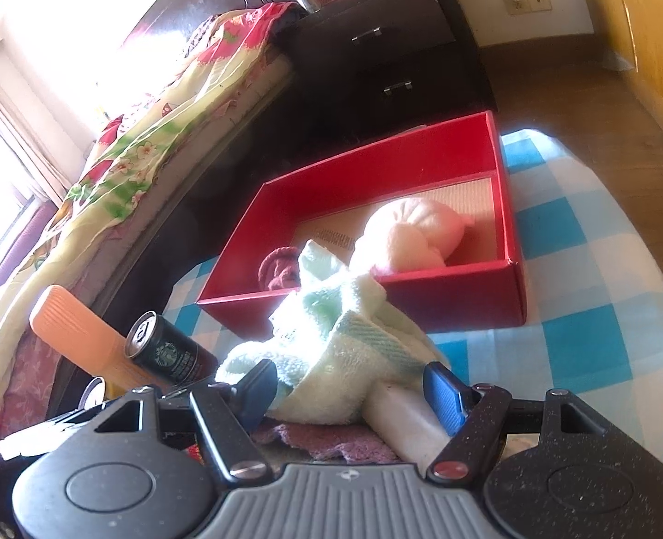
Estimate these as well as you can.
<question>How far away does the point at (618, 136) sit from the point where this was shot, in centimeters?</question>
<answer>Close to 56.5 centimeters.</answer>
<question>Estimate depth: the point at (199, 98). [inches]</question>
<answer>Its depth is about 29.8 inches.</answer>
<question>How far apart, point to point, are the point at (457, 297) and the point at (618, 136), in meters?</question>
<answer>~0.786 meters</answer>
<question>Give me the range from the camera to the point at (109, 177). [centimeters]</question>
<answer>57.4 centimeters from the camera.</answer>
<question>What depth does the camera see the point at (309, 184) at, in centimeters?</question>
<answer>The depth is 39.9 centimeters.</answer>
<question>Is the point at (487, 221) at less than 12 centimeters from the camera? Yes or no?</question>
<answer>No</answer>
